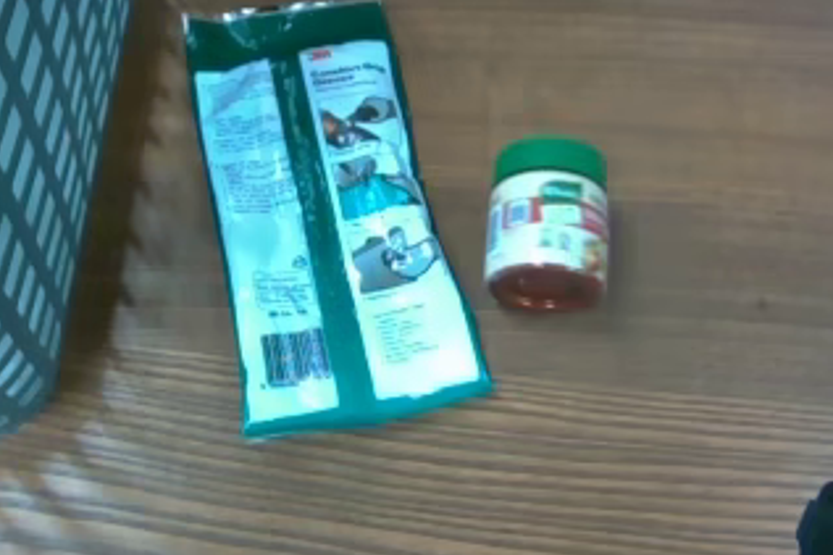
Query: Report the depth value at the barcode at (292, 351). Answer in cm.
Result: It's roughly 47.2 cm from the lens.
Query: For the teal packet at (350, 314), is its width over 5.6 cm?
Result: yes
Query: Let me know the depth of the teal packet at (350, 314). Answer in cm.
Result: It's about 48.4 cm away.
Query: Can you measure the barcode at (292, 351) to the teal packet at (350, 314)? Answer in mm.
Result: Estimated: 39 mm.
